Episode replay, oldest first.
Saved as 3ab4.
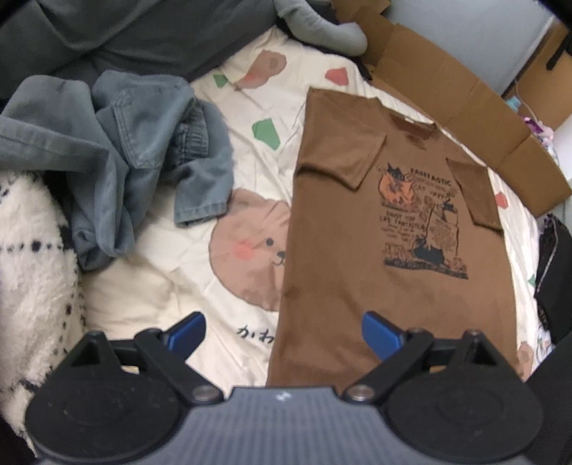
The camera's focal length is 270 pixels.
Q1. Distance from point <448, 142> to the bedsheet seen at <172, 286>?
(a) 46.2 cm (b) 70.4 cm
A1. b

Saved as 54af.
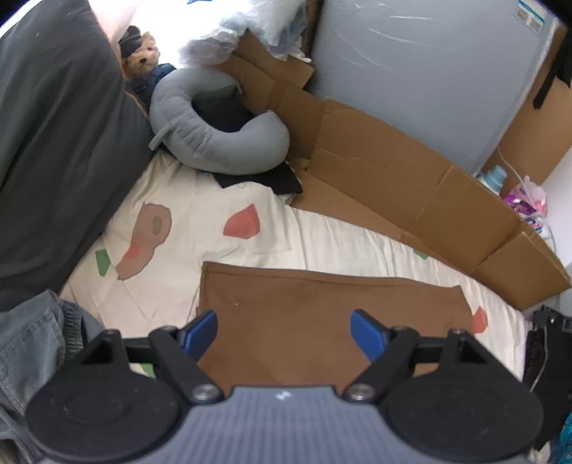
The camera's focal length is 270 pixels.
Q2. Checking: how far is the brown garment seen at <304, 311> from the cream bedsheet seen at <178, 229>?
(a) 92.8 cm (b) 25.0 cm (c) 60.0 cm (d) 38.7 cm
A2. b

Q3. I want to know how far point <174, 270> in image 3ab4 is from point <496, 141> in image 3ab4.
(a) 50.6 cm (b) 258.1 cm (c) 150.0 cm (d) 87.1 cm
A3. d

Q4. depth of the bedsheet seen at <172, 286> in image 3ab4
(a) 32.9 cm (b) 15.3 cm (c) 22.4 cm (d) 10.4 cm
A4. a

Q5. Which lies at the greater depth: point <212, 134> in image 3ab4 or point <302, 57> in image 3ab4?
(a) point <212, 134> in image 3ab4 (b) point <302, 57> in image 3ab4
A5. b

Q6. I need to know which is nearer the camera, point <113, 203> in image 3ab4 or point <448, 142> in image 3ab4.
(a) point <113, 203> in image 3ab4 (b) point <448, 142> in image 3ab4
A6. a

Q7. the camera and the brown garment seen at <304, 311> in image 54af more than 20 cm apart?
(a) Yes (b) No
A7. a

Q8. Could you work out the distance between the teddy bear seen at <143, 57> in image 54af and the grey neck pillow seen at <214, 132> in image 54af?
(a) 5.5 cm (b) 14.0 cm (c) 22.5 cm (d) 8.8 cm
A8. c

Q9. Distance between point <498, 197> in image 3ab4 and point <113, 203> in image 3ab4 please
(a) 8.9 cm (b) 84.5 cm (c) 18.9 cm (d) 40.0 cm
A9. b

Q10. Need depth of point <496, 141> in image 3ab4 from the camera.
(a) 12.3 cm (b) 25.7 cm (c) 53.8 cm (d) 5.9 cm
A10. c

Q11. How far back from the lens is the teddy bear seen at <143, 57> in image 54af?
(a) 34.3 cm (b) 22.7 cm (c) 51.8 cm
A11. a

